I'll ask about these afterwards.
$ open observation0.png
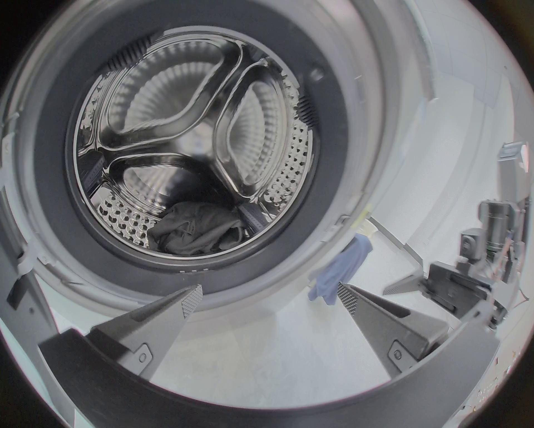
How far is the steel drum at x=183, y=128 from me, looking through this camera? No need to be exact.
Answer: 26 cm
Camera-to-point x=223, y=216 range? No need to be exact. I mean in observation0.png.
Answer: 24 cm
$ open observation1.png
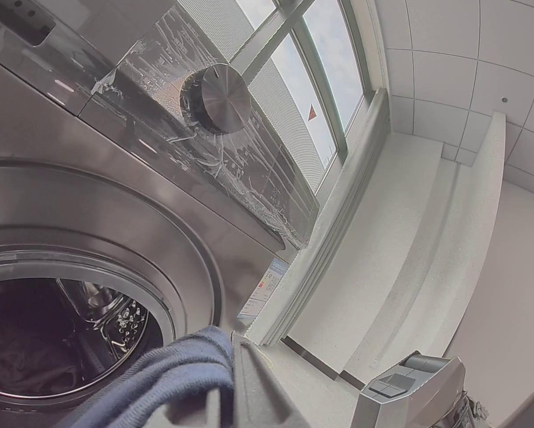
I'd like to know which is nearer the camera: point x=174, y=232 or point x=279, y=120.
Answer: point x=174, y=232
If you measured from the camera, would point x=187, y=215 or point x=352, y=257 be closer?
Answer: point x=187, y=215
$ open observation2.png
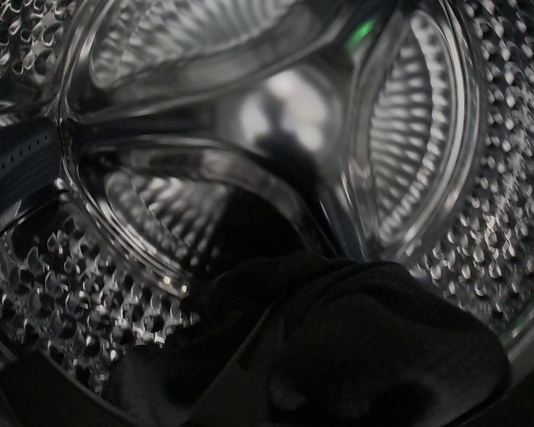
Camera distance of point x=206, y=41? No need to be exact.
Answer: 11 cm
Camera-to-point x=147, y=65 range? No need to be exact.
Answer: 12 cm
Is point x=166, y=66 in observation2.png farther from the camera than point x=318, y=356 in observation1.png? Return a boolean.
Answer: false
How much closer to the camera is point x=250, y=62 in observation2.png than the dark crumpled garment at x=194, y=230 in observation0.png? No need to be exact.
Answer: 12 cm
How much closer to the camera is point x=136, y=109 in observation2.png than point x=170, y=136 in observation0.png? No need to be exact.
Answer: 12 cm
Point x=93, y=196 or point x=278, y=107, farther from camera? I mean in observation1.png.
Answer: point x=278, y=107
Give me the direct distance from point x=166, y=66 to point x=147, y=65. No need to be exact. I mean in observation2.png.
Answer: 2 cm
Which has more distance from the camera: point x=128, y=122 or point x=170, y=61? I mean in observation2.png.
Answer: point x=128, y=122
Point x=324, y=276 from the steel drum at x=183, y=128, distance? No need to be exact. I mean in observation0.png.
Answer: 62 cm
